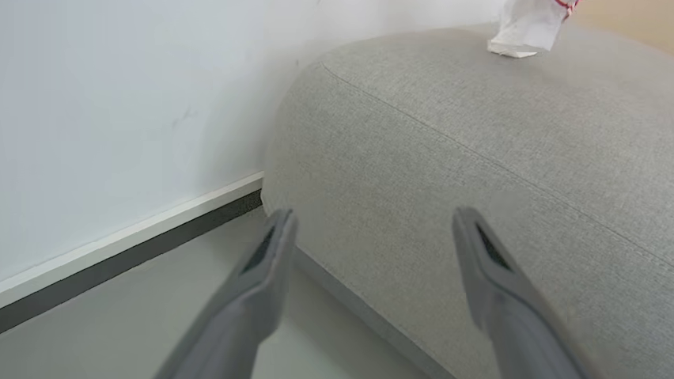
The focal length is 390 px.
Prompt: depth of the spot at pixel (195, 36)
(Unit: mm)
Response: I'd estimate 450 mm.

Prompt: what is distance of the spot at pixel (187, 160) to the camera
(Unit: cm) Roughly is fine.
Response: Depth: 54 cm.

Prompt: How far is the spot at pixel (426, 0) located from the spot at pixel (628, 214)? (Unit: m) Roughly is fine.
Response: I'd say 0.63 m.

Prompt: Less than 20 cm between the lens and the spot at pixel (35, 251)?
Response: no

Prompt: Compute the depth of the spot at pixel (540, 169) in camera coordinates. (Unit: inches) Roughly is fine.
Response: I'd say 12 in.

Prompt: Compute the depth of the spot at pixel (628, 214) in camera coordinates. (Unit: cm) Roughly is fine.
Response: 29 cm.

